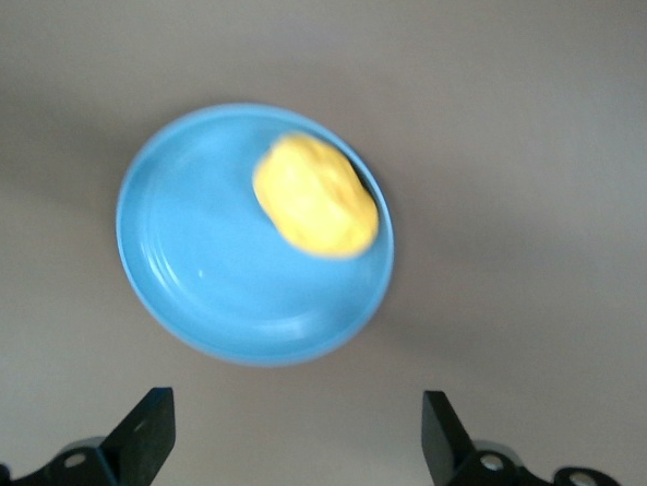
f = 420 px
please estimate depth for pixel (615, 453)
~39.6 cm

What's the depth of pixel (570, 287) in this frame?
~33.4 cm

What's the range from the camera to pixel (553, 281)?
~33.2 cm

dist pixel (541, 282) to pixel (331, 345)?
~17.6 cm

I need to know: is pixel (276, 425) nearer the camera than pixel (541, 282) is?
no

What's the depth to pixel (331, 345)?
~33.4 cm

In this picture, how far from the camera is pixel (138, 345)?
~36.7 cm

